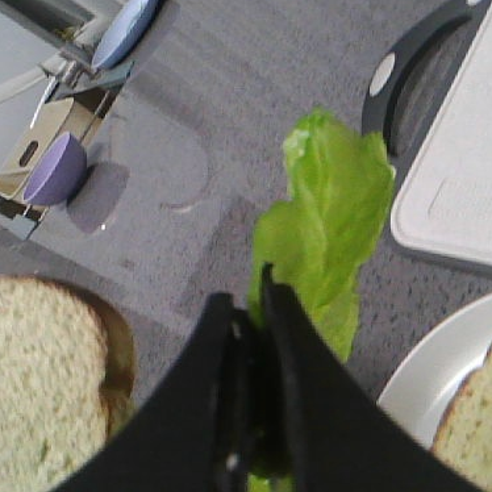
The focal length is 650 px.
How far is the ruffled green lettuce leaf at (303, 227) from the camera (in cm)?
13.8
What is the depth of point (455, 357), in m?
0.300
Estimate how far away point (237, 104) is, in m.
0.703
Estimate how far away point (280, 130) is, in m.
0.588
